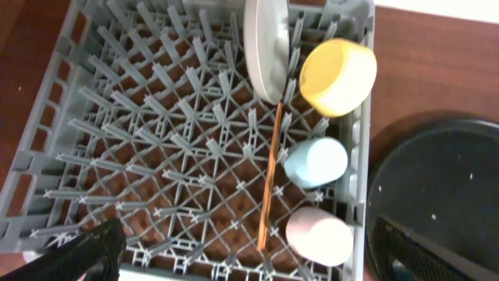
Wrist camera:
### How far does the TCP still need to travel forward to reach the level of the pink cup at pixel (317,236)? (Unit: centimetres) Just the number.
16.0

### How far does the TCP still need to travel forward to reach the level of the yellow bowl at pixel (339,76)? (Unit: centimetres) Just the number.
27.7

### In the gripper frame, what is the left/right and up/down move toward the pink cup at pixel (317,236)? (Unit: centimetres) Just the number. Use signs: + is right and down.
[8.4, 17.3]

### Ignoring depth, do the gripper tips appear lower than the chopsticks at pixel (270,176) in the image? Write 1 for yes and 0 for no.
1

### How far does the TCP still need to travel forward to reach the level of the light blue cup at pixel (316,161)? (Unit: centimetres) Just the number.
21.5

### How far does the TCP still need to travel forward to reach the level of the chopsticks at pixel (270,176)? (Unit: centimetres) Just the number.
27.3

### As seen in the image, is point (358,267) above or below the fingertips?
below

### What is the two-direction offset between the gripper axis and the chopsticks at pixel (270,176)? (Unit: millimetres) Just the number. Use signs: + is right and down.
[32, 158]

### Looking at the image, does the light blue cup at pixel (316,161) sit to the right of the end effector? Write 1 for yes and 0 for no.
1

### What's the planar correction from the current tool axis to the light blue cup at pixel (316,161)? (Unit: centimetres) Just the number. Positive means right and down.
[8.6, 9.7]

